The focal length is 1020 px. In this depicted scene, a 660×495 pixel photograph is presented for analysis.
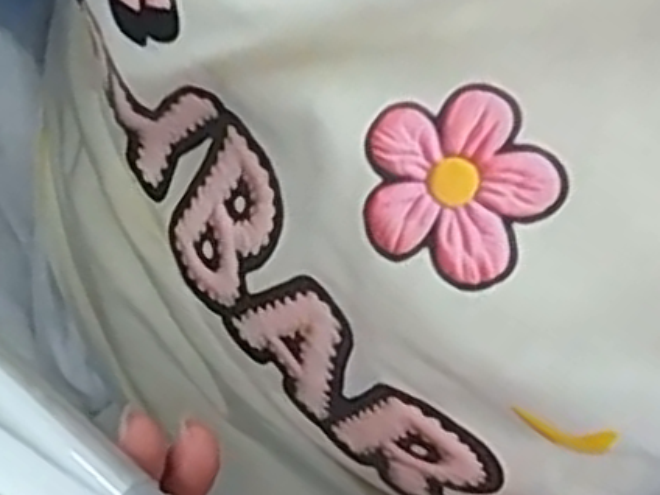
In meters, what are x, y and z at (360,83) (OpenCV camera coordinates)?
(0.004, -0.030, 0.201)

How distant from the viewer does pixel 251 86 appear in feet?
0.709

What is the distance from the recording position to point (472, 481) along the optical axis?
0.226 meters

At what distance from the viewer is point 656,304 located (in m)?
0.176

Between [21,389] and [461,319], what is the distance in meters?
0.081

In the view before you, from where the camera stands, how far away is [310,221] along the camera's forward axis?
213mm

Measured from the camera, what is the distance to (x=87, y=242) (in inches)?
13.59

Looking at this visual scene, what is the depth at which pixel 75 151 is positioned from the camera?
343 millimetres

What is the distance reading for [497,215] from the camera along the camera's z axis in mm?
190

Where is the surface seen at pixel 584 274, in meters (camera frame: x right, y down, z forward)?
(0.041, 0.005, 0.183)

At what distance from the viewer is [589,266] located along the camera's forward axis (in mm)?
183

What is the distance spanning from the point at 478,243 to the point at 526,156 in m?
0.017

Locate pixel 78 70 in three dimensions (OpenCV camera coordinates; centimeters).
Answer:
(-8.4, -5.8, 33.5)

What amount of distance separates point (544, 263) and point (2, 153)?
0.275 m

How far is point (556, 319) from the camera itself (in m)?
0.183
